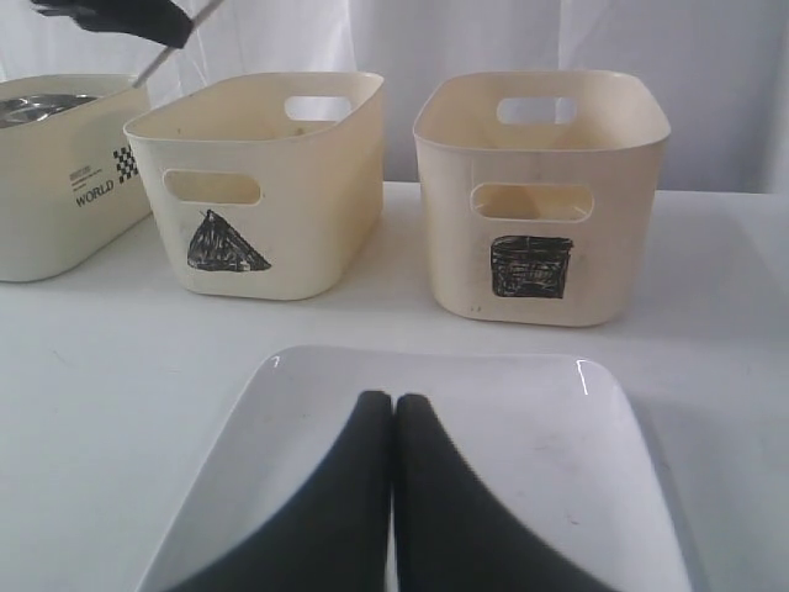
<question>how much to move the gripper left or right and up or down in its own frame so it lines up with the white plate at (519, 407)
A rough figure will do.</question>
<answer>right 3 in, then down 5 in</answer>
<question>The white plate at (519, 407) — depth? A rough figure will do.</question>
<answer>15 in</answer>
